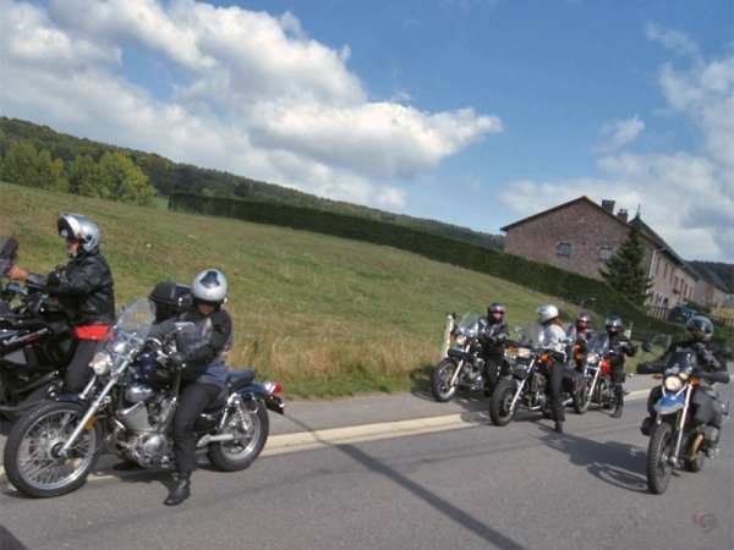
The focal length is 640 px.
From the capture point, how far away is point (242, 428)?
5.59m

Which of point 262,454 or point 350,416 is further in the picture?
point 350,416

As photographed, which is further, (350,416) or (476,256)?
(476,256)

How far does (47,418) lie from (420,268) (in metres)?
36.4

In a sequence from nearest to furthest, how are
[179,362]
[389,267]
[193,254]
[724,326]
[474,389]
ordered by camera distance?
[179,362] < [474,389] < [193,254] < [389,267] < [724,326]

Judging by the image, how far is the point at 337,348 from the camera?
10422 mm

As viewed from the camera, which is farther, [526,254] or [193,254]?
[526,254]

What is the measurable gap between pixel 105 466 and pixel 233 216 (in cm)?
5140

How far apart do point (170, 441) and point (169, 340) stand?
0.79 meters

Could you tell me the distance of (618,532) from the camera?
17.1ft

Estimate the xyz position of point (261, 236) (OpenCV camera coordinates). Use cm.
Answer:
(-652, -237, 3931)

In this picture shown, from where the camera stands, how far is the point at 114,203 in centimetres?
4109

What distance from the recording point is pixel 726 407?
7.55 metres

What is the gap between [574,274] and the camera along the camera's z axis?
45.0m

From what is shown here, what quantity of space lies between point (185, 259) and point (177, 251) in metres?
1.37

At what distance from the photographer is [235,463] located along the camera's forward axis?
18.1ft

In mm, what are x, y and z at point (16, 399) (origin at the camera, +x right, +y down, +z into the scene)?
(-3072, 1088, 5594)

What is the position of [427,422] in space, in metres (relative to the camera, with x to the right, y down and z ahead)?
(0.80, 1.94, 8.40)

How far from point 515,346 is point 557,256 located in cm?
5032

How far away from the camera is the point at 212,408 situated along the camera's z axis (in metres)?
5.30

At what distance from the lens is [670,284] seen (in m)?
61.0

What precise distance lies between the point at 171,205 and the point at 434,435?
54.7 m

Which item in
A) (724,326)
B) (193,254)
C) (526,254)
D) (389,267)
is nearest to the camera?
(193,254)
